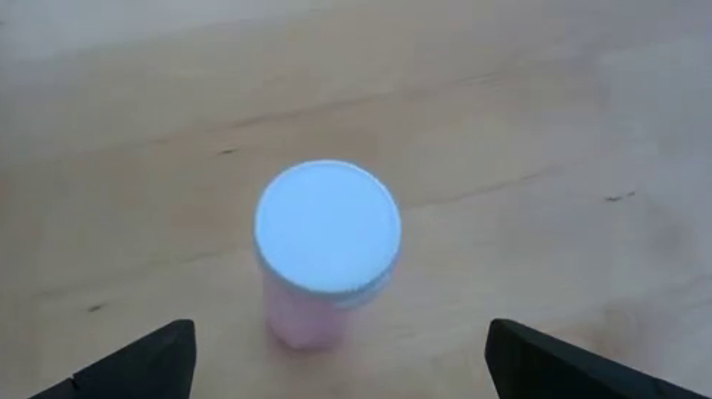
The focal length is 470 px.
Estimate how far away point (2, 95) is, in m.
0.168
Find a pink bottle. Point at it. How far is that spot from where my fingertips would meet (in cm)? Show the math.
Where the fingertips would meet: at (334, 343), depth ~ 11.0 cm
Pink bottle: at (321, 257), depth ~ 8.3 cm
Ahead = object depth - fingertip depth = 8.3 - 11.0 = -2.7 cm
Right of the fingertips ~ -0.5 cm
Down from the fingertips ~ -2.0 cm
Distance = sqrt(ahead**2 + right**2 + down**2) = sqrt((-2.7)**2 + (-0.5)**2 + (-2.0)**2) = 3.4 cm
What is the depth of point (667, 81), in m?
0.185
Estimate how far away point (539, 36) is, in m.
0.192
